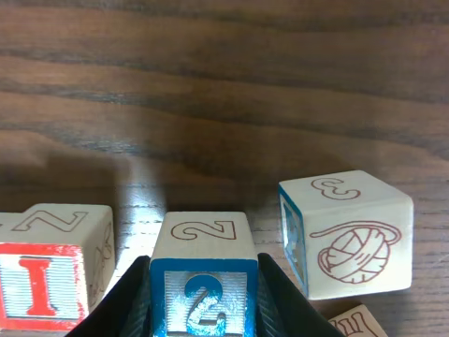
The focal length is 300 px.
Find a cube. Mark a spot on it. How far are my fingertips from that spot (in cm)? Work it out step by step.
Where the fingertips would meet: pixel (197, 278), depth ≈ 9.5 cm
Cube: pixel (347, 213), depth ≈ 8.2 cm
Ahead = object depth - fingertip depth = 8.2 - 9.5 = -1.3 cm
Right of the fingertips ≈ 4.1 cm
Down from the fingertips ≈ -2.2 cm
Total distance = √(ahead² + right² + down²) = √((-1.3)² + 4.1² + (-2.2)²) = 4.8 cm
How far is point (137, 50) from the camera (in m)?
0.101
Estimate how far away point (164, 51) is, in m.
0.101
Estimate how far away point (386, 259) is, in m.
0.086
